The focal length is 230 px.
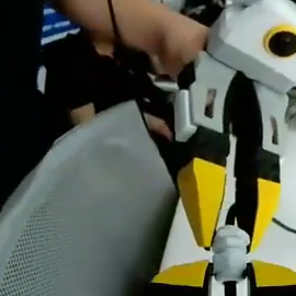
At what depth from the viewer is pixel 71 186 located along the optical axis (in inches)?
10.73

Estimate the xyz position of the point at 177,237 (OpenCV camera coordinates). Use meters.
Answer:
(0.039, 0.133, 0.327)

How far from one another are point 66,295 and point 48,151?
0.537 ft

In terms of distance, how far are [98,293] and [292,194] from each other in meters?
0.38

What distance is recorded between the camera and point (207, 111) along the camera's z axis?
14.5 cm

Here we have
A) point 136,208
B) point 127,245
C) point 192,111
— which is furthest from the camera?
point 136,208

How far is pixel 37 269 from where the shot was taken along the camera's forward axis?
200mm

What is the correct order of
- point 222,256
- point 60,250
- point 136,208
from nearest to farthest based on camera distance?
point 222,256
point 60,250
point 136,208

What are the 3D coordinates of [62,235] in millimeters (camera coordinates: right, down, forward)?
(-105, 97, 246)

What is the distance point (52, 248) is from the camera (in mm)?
228

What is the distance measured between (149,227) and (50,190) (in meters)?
0.17

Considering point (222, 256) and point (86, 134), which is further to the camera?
point (86, 134)

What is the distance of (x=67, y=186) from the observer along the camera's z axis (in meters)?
0.27

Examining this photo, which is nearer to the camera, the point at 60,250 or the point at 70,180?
the point at 60,250

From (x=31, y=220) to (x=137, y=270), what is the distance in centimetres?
16.5

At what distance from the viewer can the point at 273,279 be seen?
72 mm

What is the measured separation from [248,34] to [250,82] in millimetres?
46

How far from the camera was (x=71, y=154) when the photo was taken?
0.916 ft

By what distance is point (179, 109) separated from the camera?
5.63 inches

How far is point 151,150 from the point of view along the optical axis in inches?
15.65

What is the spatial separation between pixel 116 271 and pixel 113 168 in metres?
0.14

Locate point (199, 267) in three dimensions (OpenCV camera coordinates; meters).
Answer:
(0.020, 0.053, 0.092)
